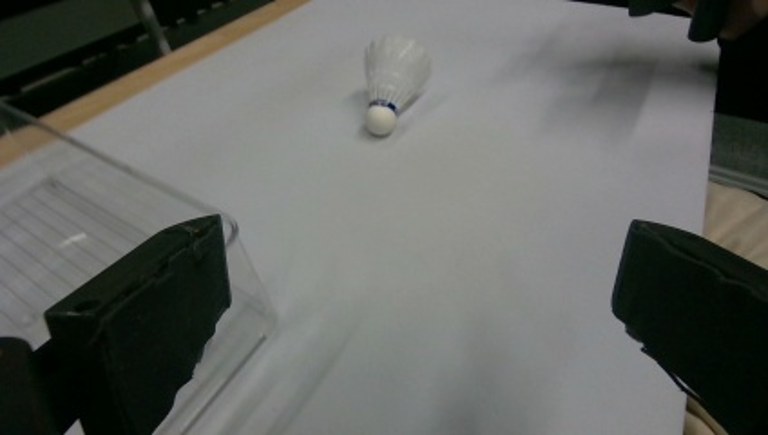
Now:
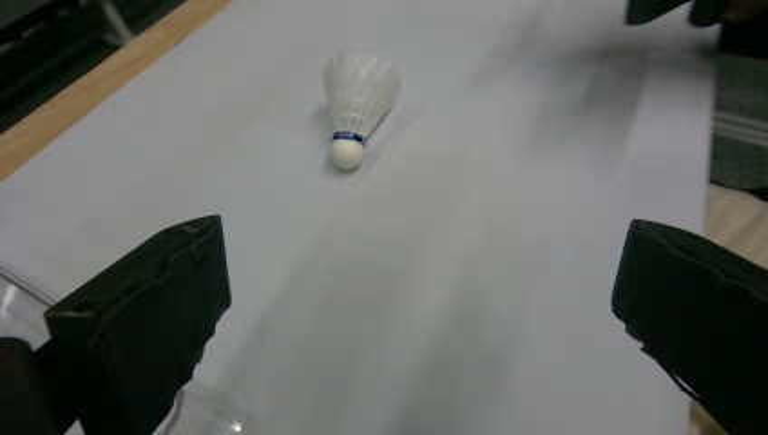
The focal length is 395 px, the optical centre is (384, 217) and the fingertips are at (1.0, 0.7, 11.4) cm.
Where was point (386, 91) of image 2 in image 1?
[419, 72]
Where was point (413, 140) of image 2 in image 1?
[440, 119]
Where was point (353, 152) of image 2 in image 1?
[386, 119]
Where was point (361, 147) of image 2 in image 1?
[394, 116]
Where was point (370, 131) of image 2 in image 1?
[402, 105]
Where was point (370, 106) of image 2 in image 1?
[404, 81]
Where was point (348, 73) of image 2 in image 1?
[388, 51]
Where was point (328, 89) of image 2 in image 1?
[368, 69]
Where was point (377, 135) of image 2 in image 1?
[408, 112]
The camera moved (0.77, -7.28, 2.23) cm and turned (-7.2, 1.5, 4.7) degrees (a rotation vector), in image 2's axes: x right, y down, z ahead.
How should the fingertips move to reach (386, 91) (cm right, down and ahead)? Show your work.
In image 1: (419, 72)
Lens distortion: small
Corrected for the turn = (419, 72) rotated by (7.2, -1.5, -4.7) degrees = (396, 11)
Disparity in y = 11 - 91 = -80 px
Pixels from centre = 11 - 217 = -206 px
Depth = (focal length * move down - pixels from centre * move ahead) / disparity = (395 * (-7.28) - (-206) * 2.23) / (-80) = (-2875.6 - (-459.38)) / (-80) = -2416.22 / (-80) = 30.2 cm
Right of the camera = (x - centre x) * depth / focal length = (386 - 384) * 30.2 / 395 = 0.2 cm
Down from the camera = (y - centre y) * depth / focal length = (91 - 217) * 30.2 / 395 = -9.6 cm
From the fingertips = (right, down, depth) - fingertips = (0.2, -9.6, 30.2) - (1.0, 0.7, 11.4) = (-0.8, -10.3, 18.8) cm
Would closing now pinch that exact spot? no
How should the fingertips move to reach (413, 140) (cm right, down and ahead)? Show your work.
In image 1: (440, 119)
Lens distortion: small
Corrected for the turn = (440, 119) rotated by (7.2, -1.5, -4.7) degrees = (421, 61)
Disparity in y = 61 - 140 = -79 px
Pixels from centre = 61 - 217 = -156 px
Depth = (focal length * move down - pixels from centre * move ahead) / disparity = (395 * (-7.28) - (-156) * 2.23) / (-79) = (-2875.6 - (-347.88)) / (-79) = -2527.72 / (-79) = 32.0 cm
Right of the camera = (x - centre x) * depth / focal length = (413 - 384) * 32.0 / 395 = 2.3 cm
Down from the camera = (y - centre y) * depth / focal length = (140 - 217) * 32.0 / 395 = -6.2 cm
From the fingertips = (right, down, depth) - fingertips = (2.3, -6.2, 32.0) - (1.0, 0.7, 11.4) = (1.3, -6.9, 20.6) cm
Would closing now pinch that exact spot? no
